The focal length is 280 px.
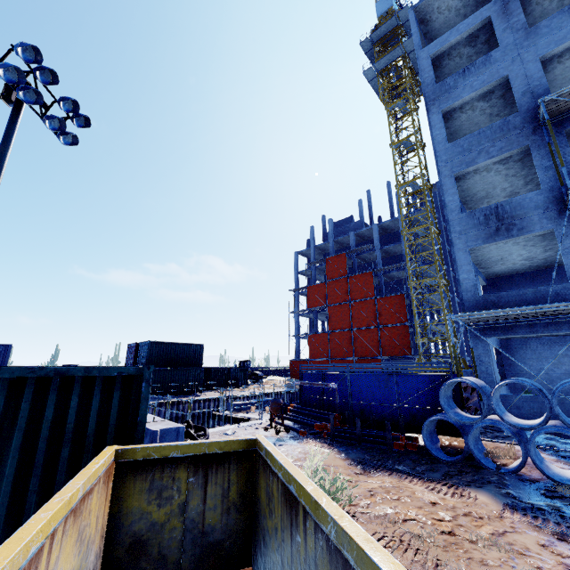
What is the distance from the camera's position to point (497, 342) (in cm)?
1711

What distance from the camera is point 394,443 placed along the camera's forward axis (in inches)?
354

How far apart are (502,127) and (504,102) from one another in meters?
3.94

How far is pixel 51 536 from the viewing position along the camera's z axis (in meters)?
1.81

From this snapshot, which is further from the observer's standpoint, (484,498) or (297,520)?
(484,498)

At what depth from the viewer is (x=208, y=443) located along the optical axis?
141 inches

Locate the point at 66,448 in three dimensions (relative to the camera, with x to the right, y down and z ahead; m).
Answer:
(-2.91, 2.18, 3.80)

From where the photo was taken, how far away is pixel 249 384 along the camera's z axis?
3984 centimetres

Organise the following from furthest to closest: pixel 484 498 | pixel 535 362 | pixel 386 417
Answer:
pixel 535 362 > pixel 386 417 > pixel 484 498

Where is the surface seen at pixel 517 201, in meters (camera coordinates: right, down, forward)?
(9.90, -3.54, 12.11)

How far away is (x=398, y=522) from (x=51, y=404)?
5885 mm

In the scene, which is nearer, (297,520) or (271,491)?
(297,520)

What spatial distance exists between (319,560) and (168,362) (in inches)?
1194

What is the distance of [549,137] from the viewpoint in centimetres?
1184

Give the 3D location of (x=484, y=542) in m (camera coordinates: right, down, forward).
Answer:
(3.10, 4.00, 4.42)

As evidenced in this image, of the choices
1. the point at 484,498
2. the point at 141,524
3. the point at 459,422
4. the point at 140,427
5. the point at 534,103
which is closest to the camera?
the point at 141,524

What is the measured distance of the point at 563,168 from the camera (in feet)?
32.7

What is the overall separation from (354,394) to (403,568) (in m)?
11.3

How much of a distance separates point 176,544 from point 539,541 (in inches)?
221

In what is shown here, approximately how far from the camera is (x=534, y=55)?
12789 millimetres

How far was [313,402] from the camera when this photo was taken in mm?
14117

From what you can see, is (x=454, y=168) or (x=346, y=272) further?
(x=346, y=272)

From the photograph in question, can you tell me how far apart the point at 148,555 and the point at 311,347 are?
42.5m
